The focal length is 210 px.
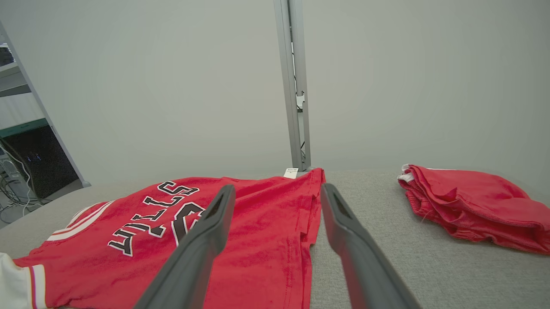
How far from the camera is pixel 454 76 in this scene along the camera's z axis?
569 mm

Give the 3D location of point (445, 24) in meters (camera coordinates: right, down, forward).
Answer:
(0.445, -0.383, 0.525)

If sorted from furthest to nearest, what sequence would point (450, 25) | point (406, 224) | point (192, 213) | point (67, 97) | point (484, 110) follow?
1. point (67, 97)
2. point (484, 110)
3. point (450, 25)
4. point (192, 213)
5. point (406, 224)

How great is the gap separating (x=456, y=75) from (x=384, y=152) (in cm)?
27.9

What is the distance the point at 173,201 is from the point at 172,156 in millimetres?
555

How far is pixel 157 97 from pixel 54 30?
0.407 m

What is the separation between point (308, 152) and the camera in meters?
0.756

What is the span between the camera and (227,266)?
0.790ft

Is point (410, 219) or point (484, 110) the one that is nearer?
point (410, 219)

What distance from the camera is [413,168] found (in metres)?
0.310

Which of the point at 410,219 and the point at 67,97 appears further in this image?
the point at 67,97

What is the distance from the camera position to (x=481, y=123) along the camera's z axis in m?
0.604

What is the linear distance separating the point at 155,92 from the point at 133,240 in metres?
0.629

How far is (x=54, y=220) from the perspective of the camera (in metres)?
0.410

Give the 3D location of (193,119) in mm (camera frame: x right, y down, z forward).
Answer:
(-290, -185, 755)

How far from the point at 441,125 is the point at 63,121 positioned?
1.377m

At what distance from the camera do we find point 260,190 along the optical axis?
1.153 ft

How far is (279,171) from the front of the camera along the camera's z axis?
31.12 inches

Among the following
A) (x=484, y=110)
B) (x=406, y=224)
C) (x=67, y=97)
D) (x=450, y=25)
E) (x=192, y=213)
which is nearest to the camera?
(x=406, y=224)

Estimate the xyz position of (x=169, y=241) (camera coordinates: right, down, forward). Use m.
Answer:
(-0.140, 0.093, 0.279)

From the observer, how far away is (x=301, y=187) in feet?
1.232

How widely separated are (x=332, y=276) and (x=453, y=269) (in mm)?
122
